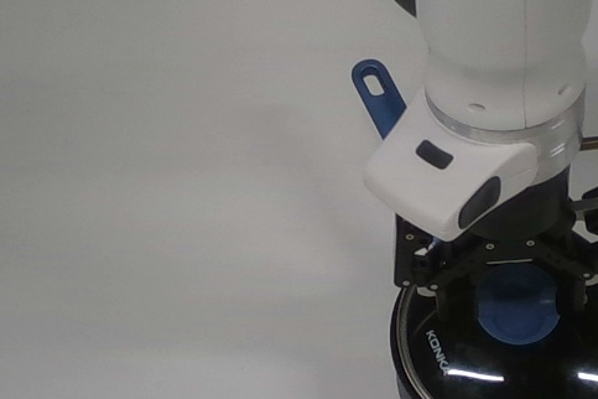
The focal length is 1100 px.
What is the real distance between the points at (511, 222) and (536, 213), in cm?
1.5
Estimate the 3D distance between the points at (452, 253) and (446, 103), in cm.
16.2
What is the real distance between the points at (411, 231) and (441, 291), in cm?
6.8
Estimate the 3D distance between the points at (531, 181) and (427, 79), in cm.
7.9
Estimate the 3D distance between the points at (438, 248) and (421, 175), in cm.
15.2
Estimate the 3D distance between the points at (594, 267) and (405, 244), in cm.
12.9
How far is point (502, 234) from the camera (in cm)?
64.4
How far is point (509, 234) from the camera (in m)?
0.64
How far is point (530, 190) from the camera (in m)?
0.62
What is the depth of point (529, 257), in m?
0.70
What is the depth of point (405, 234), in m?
0.68
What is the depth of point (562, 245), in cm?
71.2
